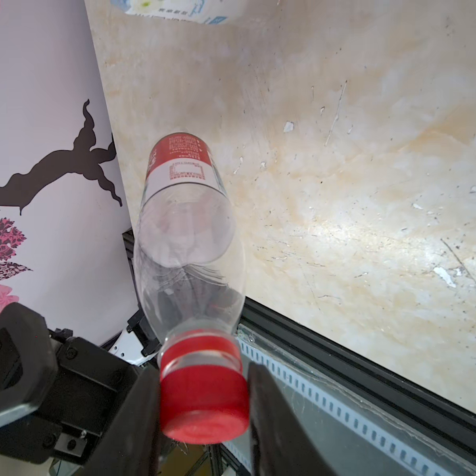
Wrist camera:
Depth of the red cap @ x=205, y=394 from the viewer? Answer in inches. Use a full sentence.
Relative to the camera, the red cap @ x=205, y=394 sits at a depth of 3.1 inches.
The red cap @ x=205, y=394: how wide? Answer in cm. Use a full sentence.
Measured across, the red cap @ x=205, y=394 comes to 2.7 centimeters.
